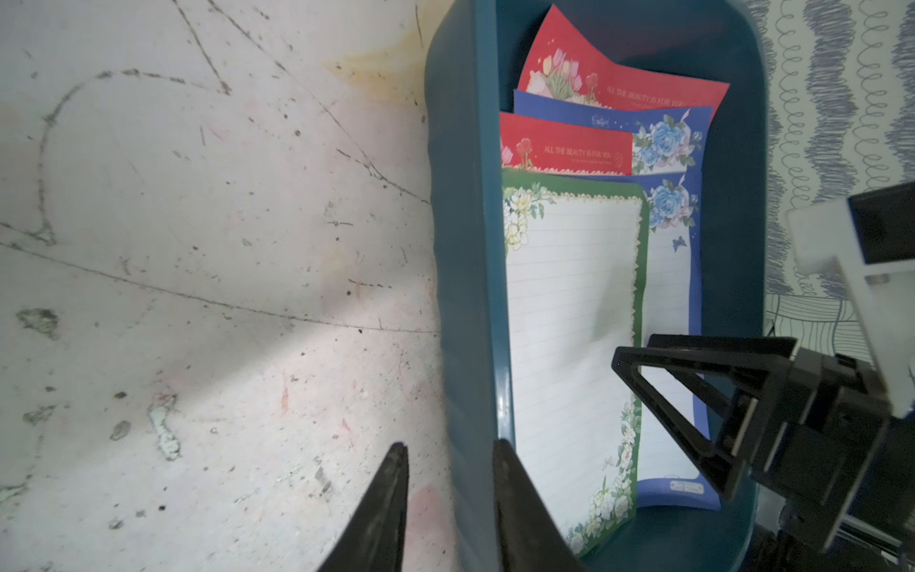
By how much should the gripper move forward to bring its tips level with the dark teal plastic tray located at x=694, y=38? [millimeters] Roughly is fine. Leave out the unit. 187
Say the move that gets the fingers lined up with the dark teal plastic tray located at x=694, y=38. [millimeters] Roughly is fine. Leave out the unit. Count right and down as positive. [157, -124]
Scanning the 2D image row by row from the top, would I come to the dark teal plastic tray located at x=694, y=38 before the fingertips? yes
